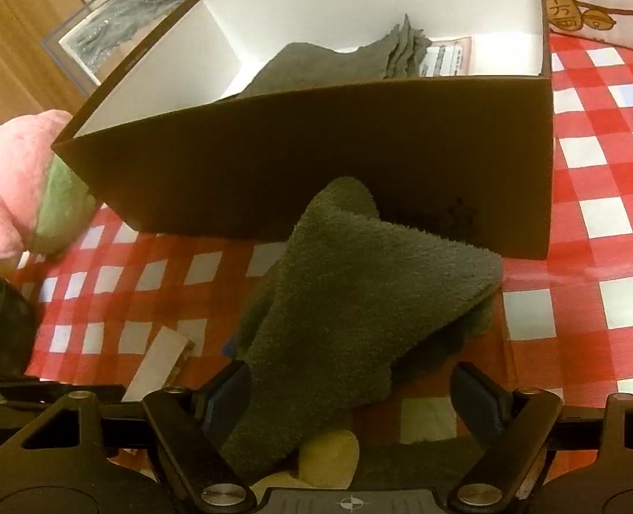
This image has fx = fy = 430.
lens-to-pixel (x=559, y=193) distance:
23.2 centimeters
lens-to-pixel (x=136, y=292) distance:
33.6 centimeters
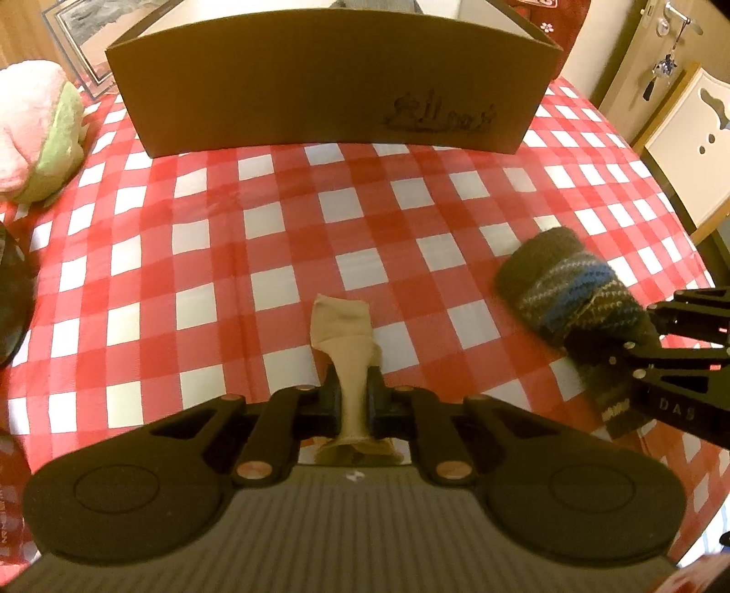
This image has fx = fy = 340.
lens-to-pixel (x=127, y=320) distance:
18.9 centimeters
lens-to-pixel (x=194, y=123) distance:
23.2 centimeters
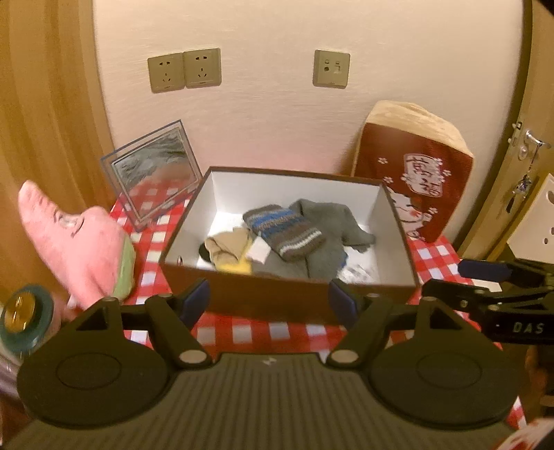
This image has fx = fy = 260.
lens-to-pixel (x=300, y=46) distance:
48.4 centimeters
lens-to-pixel (x=101, y=136) distance:
51.8 centimeters
